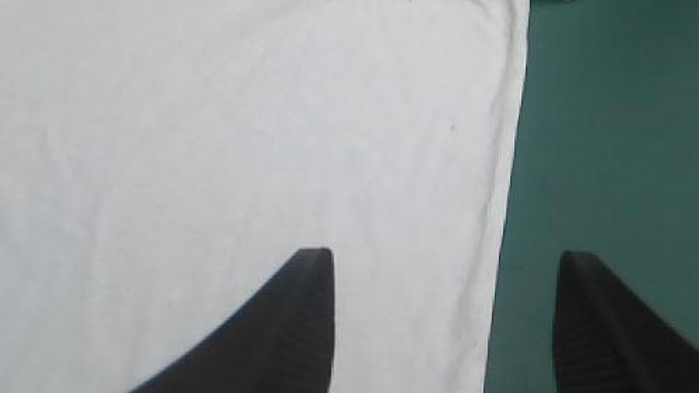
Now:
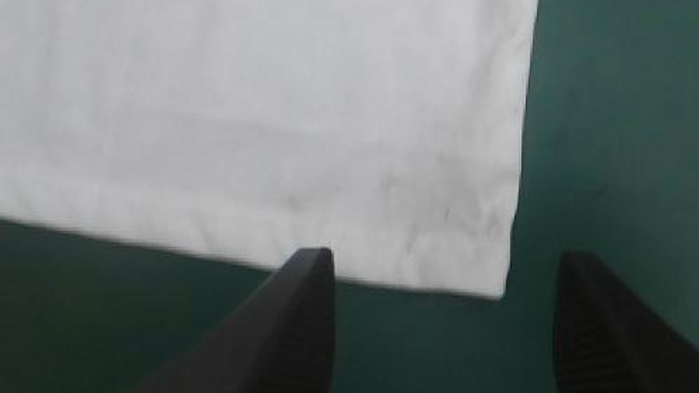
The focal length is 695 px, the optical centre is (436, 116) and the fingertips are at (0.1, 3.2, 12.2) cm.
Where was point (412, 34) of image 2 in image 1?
[404, 343]
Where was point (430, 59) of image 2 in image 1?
[417, 363]
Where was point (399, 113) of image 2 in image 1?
out of view
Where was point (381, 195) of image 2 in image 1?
out of view
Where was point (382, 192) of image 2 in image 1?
out of view
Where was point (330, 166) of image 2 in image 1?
out of view
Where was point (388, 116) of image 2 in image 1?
out of view
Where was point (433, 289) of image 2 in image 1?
out of view
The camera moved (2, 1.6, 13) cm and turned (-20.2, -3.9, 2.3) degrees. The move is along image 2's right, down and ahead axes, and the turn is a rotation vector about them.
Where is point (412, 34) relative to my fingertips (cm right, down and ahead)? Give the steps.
Same point in image 1: (404, 343)
Lens distortion: small
With the camera's turn undone = (404, 343) rotated by (20.2, 3.9, -2.3) degrees = (456, 90)
Shift in y = 90 - 34 = 56 px
Pixels from centre = 90 - 116 = -26 px
Depth = (focal length × move down - pixels from centre × move ahead) / shift = (695 × 1.6 - (-26) × 13) / 56 = (1112 - (-338)) / 56 = 1450 / 56 = 25.9 cm
Right of the camera = (x - centre x) × depth / focal length = (412 - 436) × 25.9 / 695 = -0.9 cm
Down from the camera = (y - centre y) × depth / focal length = (34 - 116) × 25.9 / 695 = -3.1 cm
From the fingertips = (right, down, depth) - fingertips = (-0.9, -3.1, 25.9) - (0.1, 3.2, 12.2) = (-1.0, -6.3, 13.7) cm
Between the fingers? no
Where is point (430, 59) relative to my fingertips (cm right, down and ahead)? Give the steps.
Same point in image 1: (417, 363)
Lens distortion: small
With the camera's turn undone = (417, 363) rotated by (20.2, 3.9, -2.3) degrees = (469, 108)
Shift in y = 108 - 59 = 49 px
Pixels from centre = 108 - 116 = -8 px
Depth = (focal length × move down - pixels from centre × move ahead) / shift = (695 × 1.6 - (-8) × 13) / 49 = (1112 - (-104)) / 49 = 1216 / 49 = 24.8 cm
Right of the camera = (x - centre x) × depth / focal length = (430 - 436) × 24.8 / 695 = -0.2 cm
Down from the camera = (y - centre y) × depth / focal length = (59 - 116) × 24.8 / 695 = -2.0 cm
From the fingertips = (right, down, depth) - fingertips = (-0.2, -2.0, 24.8) - (0.1, 3.2, 12.2) = (-0.3, -5.2, 12.6) cm
Between the fingers? no
